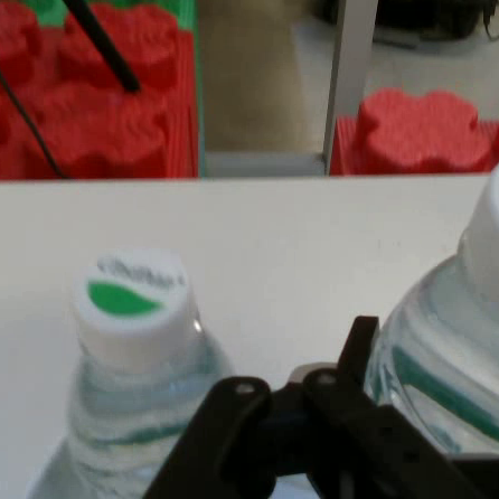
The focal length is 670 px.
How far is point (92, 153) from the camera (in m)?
0.598
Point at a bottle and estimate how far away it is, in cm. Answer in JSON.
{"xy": [149, 367], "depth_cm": 18.6}
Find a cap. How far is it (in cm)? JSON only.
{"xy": [134, 303], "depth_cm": 17.9}
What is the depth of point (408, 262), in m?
0.473
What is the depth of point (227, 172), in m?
1.300
